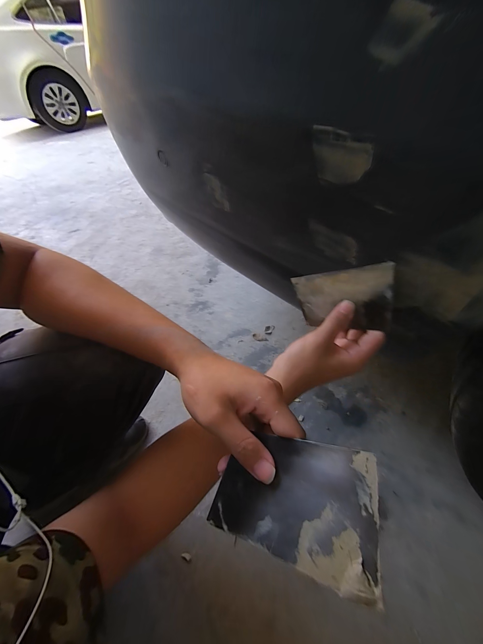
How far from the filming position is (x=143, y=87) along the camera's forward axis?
0.305m

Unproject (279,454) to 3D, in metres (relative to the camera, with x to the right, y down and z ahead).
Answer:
(0.029, 0.103, 0.191)

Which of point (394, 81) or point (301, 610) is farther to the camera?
point (301, 610)

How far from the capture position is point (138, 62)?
0.294 meters

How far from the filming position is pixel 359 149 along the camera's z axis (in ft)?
0.615

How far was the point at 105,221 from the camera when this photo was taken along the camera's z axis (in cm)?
138.1

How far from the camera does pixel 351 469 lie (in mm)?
161

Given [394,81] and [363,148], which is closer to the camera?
[394,81]

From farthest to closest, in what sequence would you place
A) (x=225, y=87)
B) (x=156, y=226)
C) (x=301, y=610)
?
(x=156, y=226) > (x=301, y=610) > (x=225, y=87)

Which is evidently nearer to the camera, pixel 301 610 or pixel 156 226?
pixel 301 610

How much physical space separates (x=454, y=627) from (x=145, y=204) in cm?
181.0

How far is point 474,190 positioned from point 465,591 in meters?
0.603

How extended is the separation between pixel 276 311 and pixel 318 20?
0.672 m

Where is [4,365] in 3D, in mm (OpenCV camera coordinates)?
(-271, 50, 282)

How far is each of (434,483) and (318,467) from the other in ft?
1.650

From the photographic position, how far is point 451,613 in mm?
383

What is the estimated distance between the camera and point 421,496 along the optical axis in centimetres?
47.3

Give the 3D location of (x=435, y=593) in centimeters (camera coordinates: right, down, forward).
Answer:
(31.2, 43.9, 39.8)

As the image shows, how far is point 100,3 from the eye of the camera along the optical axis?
284mm

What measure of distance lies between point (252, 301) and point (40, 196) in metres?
1.871

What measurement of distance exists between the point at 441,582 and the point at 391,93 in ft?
2.184

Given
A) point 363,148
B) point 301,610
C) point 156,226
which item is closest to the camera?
point 363,148

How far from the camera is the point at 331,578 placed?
146 millimetres
